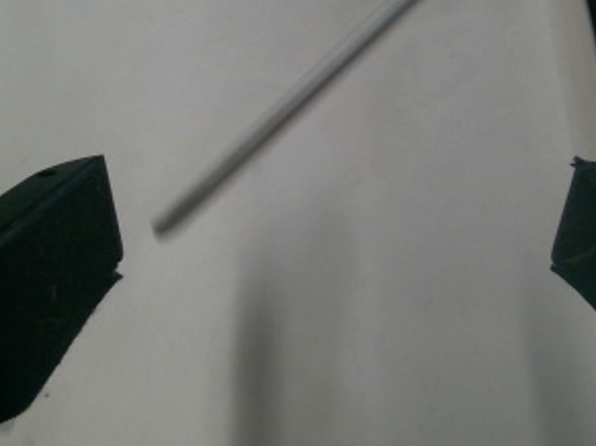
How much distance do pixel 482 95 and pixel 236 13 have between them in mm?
112

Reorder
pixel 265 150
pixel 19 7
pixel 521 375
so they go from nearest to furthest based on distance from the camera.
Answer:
pixel 521 375 < pixel 265 150 < pixel 19 7

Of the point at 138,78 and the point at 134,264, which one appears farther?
the point at 138,78

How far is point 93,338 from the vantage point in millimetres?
158

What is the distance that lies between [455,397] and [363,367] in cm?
3.2

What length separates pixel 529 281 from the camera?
15.8 centimetres

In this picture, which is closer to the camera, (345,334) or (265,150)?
(345,334)

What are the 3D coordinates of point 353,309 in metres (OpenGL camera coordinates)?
(0.020, -0.031, -0.158)

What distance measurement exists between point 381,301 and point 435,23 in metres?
0.12

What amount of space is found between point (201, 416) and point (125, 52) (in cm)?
15.1

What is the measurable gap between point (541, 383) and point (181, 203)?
0.14 meters

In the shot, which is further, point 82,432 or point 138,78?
point 138,78

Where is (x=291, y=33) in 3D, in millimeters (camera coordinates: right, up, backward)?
(-3, 82, -192)

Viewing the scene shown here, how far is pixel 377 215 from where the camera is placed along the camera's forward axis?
0.17m

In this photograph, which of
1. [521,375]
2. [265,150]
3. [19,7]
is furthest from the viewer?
[19,7]

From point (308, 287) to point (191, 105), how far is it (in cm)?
8.9

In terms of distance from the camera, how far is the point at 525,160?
0.17 m

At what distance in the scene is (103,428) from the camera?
150mm

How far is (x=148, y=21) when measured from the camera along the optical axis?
0.642 feet

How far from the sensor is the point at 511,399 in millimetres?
147

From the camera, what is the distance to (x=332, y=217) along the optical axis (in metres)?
0.17

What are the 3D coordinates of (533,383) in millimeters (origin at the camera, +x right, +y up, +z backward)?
(80, -54, -149)

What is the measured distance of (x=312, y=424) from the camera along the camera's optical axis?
0.484ft
